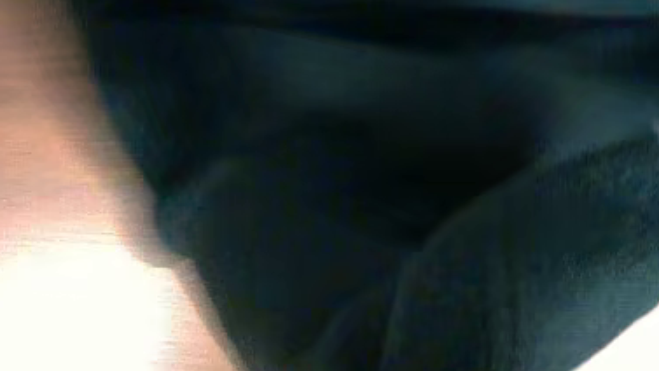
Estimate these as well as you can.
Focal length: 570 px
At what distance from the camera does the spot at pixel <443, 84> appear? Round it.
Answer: 0.23 m
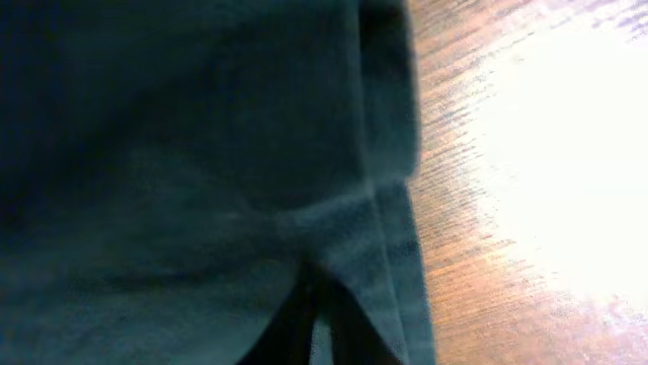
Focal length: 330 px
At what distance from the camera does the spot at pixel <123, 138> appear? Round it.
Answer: 0.07 m
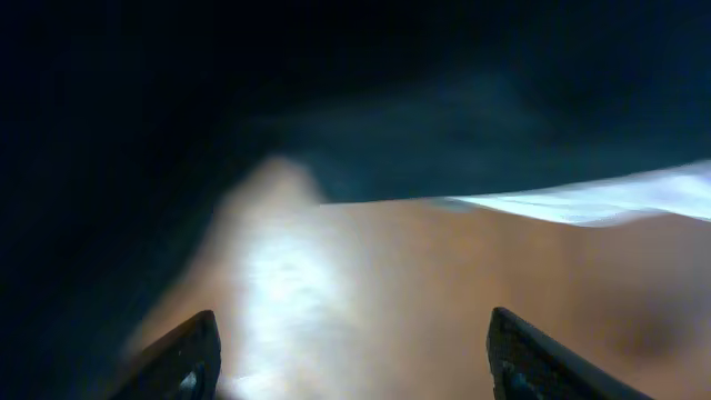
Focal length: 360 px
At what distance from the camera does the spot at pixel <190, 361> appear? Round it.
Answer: 0.08 m
